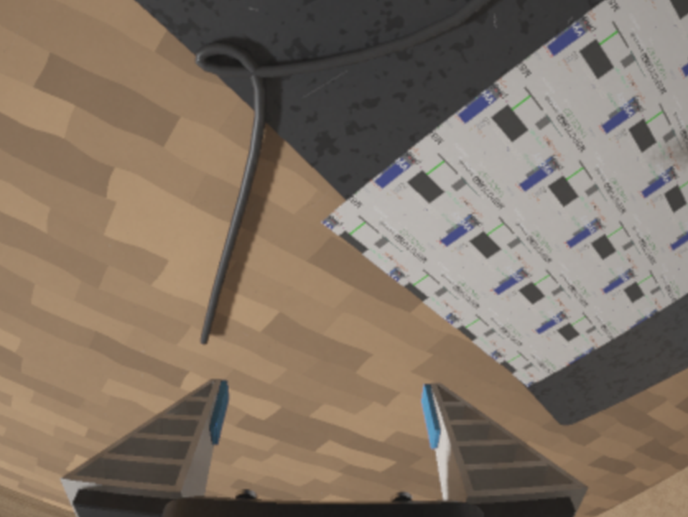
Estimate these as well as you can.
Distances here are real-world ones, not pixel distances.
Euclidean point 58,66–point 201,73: 6.9 centimetres
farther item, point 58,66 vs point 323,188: point 323,188
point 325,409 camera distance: 38.9 centimetres
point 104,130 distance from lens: 23.8 centimetres
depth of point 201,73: 22.3 centimetres
